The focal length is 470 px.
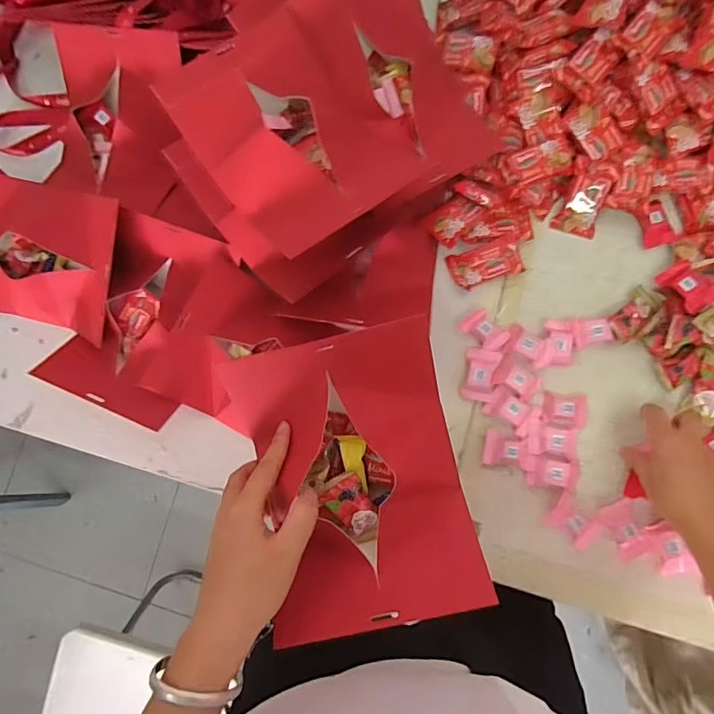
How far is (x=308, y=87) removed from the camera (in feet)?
1.58

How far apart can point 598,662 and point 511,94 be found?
1.23 meters

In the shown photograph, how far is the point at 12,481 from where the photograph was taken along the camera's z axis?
1.30 metres

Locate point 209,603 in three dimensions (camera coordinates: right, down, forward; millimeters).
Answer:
(-93, 155, 298)

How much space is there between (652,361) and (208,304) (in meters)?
0.48

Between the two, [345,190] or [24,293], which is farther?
[24,293]

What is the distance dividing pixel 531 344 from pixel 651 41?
0.32 m

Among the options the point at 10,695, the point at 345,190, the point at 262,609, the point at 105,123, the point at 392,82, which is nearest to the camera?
the point at 262,609

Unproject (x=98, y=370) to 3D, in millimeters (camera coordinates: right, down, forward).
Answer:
(-280, 15, 514)

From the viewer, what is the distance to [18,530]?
1.26m

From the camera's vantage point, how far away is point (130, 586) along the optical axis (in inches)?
48.64

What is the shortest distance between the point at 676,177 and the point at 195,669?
0.63 meters

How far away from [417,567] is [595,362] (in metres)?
0.30

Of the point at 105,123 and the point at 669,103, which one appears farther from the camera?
the point at 105,123

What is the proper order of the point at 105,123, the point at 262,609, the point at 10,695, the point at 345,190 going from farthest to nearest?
the point at 10,695 > the point at 105,123 > the point at 345,190 > the point at 262,609

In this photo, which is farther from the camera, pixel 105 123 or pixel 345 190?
pixel 105 123

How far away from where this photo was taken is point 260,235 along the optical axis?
0.45 metres

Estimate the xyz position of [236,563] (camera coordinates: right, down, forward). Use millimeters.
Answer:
(-77, 132, 303)

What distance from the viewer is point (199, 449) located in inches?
20.86

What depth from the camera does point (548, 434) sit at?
497 mm

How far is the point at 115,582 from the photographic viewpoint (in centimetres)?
123.5

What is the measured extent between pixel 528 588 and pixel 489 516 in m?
0.08

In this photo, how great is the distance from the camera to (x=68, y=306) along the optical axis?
0.53m
